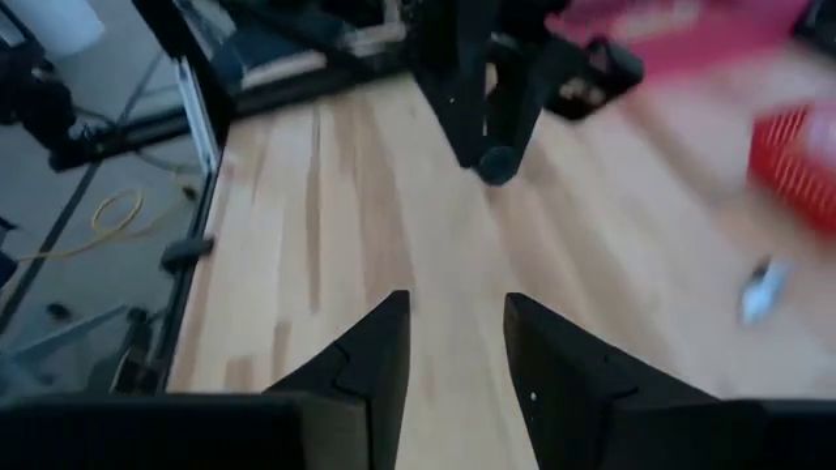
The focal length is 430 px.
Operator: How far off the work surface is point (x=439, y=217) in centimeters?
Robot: 0.0
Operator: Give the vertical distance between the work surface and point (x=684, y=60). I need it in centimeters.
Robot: 1.8
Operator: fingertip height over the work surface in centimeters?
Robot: 21.9
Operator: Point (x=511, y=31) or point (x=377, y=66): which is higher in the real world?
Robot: point (x=511, y=31)
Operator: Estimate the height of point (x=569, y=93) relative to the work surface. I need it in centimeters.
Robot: 15.8
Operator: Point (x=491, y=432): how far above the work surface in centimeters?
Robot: 0.0
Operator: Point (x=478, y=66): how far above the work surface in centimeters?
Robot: 21.6
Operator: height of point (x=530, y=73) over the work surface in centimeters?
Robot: 20.1
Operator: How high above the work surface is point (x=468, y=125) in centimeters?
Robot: 20.0
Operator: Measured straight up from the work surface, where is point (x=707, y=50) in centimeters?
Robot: 2.3
